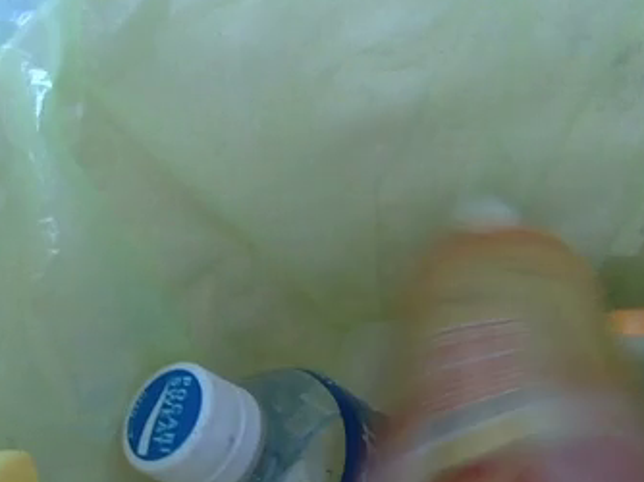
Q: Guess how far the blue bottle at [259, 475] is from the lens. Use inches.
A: 8.1
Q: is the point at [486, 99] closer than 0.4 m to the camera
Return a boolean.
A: true
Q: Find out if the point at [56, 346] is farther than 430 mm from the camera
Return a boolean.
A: false
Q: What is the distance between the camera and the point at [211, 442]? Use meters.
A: 0.193
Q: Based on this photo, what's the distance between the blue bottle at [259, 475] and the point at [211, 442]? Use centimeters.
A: 2.1
